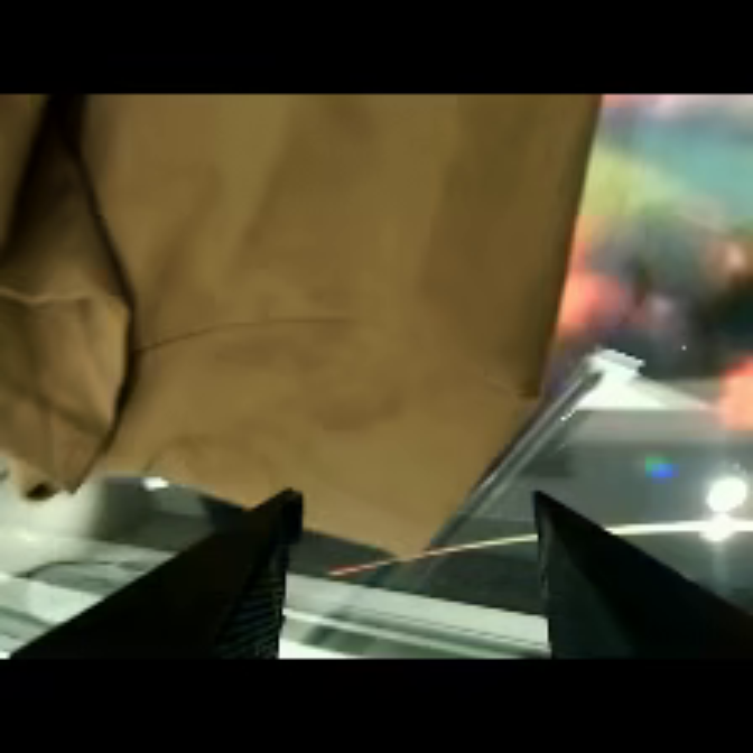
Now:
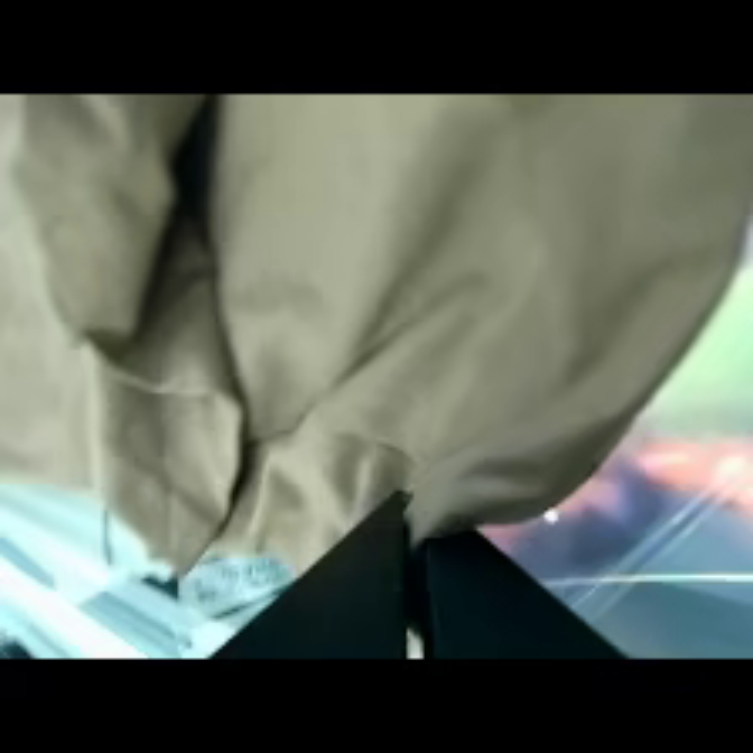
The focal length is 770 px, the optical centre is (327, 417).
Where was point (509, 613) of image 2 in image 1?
on the gripper
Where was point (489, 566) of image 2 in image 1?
on the gripper
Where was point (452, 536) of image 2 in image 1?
on the gripper
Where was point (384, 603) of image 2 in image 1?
on the gripper
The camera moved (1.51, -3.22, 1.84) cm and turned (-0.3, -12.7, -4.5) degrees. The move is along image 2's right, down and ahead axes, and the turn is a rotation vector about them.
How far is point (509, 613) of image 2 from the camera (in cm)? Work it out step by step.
In image 1: it moves with the camera, so can't triangulate
Estimated depth ≈ 11.0 cm
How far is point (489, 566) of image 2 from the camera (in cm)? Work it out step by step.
In image 1: it moves with the camera, so can't triangulate
Estimated depth ≈ 12.6 cm
